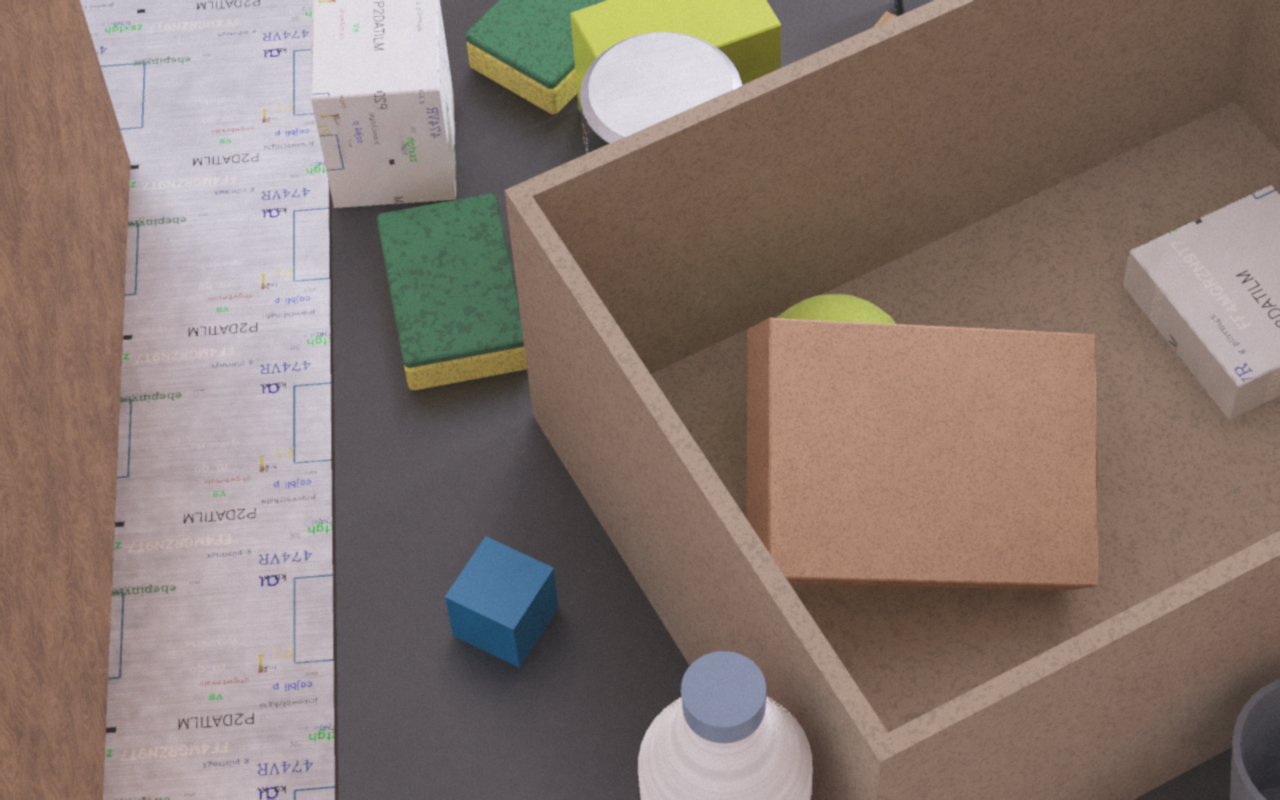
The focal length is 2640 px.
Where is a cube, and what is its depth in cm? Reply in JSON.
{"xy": [502, 601], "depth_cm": 114.2}
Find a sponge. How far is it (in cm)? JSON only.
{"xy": [452, 291], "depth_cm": 124.7}
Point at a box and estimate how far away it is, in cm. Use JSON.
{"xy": [1219, 298], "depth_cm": 122.1}
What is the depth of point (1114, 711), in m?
1.02
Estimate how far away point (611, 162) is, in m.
1.10
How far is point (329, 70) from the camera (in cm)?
124.9
